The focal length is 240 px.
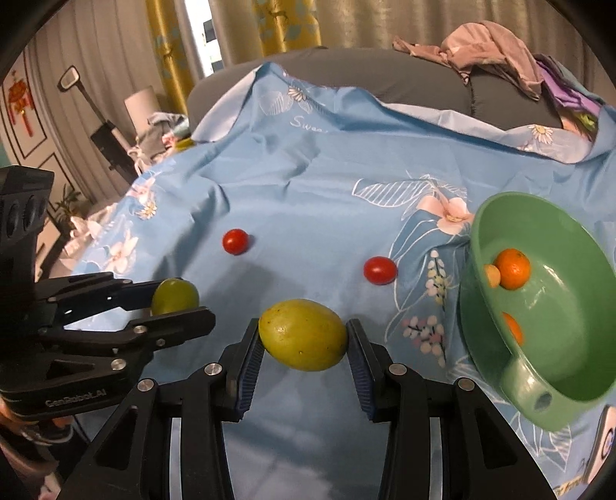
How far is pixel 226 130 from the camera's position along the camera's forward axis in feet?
1.75

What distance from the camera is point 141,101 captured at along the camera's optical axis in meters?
0.70

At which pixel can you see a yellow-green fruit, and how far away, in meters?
(302, 334), 0.095 meters

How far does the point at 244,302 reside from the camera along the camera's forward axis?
221 millimetres

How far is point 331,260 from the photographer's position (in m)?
0.24

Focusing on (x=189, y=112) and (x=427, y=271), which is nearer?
(x=427, y=271)

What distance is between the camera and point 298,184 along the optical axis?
0.933 feet

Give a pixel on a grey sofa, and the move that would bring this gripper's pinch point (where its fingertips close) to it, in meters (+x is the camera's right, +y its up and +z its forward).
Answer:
[404,82], offset (0.210, 0.428, 0.240)

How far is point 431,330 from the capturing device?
142mm

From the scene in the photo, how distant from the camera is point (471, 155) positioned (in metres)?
0.33

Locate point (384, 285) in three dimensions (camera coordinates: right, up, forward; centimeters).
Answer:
(7.0, -1.9, 20.9)

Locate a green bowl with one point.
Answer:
(569, 369)

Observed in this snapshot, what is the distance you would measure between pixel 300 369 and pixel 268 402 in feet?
0.27

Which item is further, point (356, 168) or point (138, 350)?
point (356, 168)

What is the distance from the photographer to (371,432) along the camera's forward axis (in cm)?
11.7

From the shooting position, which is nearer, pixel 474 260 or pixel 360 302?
pixel 474 260

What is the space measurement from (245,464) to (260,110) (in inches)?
23.37

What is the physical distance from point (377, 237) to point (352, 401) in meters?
0.16

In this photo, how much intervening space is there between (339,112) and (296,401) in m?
0.50

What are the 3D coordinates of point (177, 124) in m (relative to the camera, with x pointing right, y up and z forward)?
(-0.438, 0.473, 0.615)
